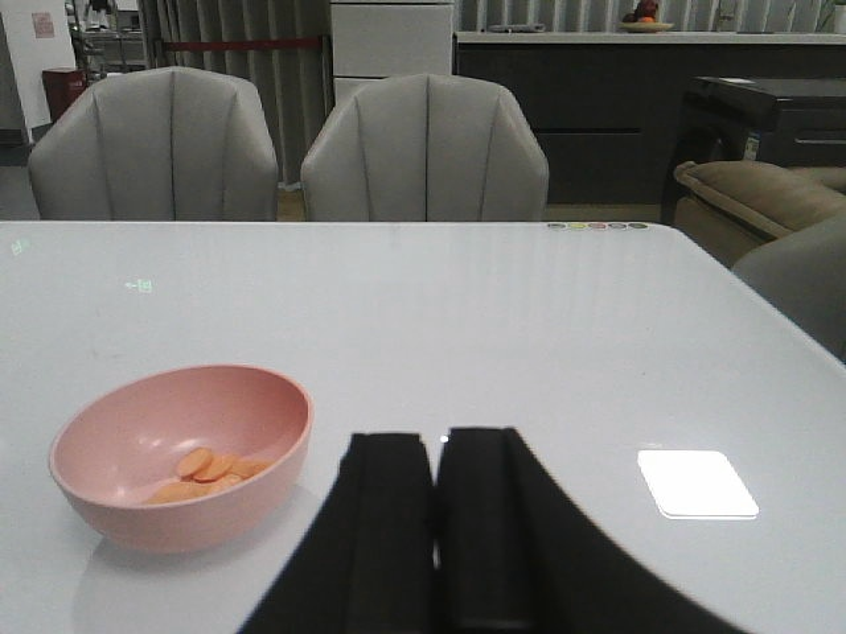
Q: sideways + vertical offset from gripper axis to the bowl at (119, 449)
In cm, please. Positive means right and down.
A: -18.0, 14.5
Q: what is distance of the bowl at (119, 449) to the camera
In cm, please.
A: 38.4
